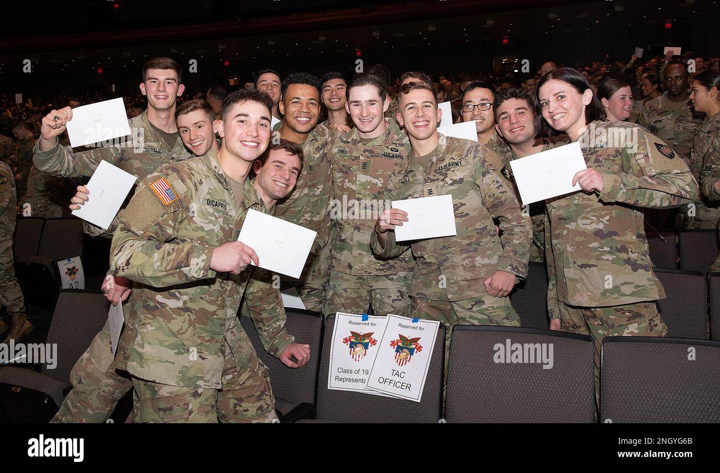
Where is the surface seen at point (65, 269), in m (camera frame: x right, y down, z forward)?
(-2.39, 0.27, 4.13)

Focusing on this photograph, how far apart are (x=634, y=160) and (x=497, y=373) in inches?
40.4

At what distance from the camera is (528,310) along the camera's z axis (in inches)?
115

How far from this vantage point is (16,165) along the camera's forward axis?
7.63m

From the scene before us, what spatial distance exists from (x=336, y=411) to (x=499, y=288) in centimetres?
90

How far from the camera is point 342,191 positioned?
2904 millimetres

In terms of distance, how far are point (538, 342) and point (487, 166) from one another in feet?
2.91

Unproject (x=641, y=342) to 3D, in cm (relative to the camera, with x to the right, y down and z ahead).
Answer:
(99, 37, 179)

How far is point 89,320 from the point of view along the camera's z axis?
2.57 meters

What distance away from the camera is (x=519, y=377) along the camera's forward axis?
1892 millimetres

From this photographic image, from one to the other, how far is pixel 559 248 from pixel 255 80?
302 cm

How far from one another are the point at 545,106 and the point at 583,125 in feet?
0.60

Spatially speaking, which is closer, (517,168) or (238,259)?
(238,259)

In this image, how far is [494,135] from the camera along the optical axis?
3416 millimetres

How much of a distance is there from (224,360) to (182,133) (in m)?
1.57

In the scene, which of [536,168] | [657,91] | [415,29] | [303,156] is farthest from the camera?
[415,29]

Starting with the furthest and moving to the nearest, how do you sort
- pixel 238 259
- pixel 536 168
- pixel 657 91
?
pixel 657 91
pixel 536 168
pixel 238 259

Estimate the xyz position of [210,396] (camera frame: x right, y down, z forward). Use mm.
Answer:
(-525, 565, 1789)

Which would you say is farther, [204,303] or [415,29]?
[415,29]

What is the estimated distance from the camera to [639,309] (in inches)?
81.3

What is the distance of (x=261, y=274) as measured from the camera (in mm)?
2193

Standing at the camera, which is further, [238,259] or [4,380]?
[4,380]
